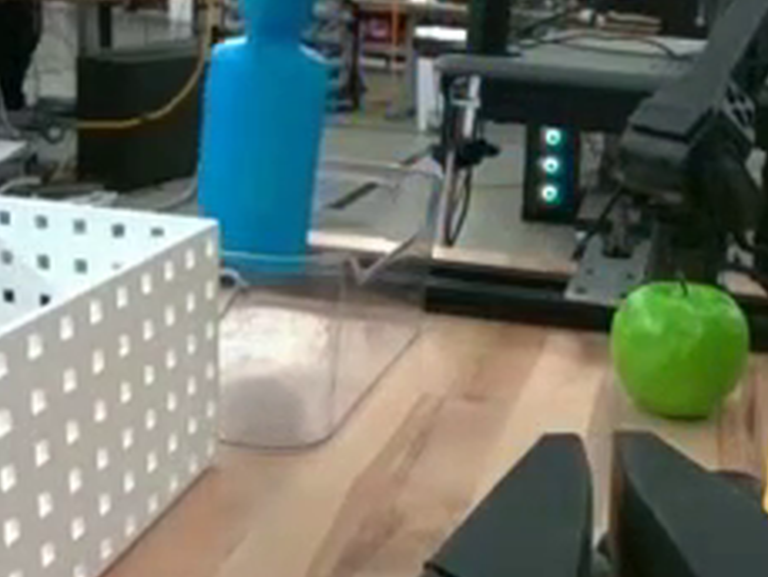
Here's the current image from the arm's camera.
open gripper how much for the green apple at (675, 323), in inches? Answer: 3.0 inches
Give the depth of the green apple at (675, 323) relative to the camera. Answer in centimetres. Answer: 61.4 centimetres
